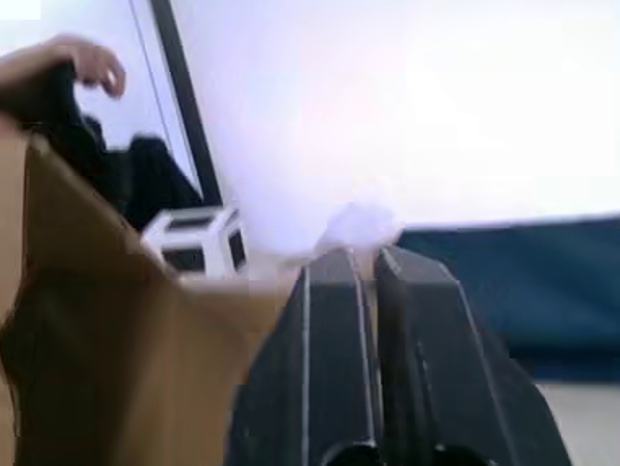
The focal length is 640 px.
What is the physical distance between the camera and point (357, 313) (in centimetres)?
7.5

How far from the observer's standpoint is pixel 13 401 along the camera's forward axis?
149 mm

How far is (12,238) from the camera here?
151mm

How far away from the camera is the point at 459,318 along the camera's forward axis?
74 mm

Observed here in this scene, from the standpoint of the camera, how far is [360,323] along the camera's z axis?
0.073m

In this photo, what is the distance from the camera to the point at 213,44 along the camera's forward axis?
2.944ft
